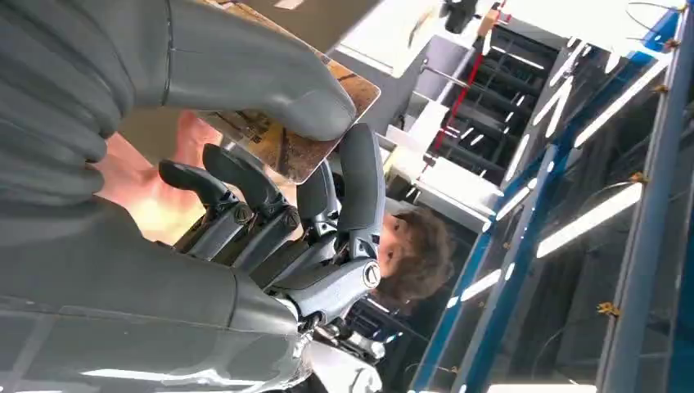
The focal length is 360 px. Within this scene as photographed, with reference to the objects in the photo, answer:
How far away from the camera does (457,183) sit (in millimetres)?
6093

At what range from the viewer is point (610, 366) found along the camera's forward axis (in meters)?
1.94

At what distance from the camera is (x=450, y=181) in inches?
240.10

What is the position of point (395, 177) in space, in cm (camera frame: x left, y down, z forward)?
(-47.4, -21.6, 349.4)

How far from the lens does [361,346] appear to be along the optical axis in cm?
212.4

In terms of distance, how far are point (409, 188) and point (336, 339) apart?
1.85 metres

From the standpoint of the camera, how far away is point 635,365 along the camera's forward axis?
1.92m

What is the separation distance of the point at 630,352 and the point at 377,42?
2311 mm

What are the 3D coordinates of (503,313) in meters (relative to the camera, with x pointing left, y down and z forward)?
(-1.818, 1.336, 4.098)

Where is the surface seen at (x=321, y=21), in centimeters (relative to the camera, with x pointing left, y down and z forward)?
(3.0, -20.5, 40.7)

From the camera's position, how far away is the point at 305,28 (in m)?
0.41

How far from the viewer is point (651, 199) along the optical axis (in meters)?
2.28

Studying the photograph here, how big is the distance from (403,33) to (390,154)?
2522 millimetres

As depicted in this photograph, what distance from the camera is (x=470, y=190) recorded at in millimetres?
6082
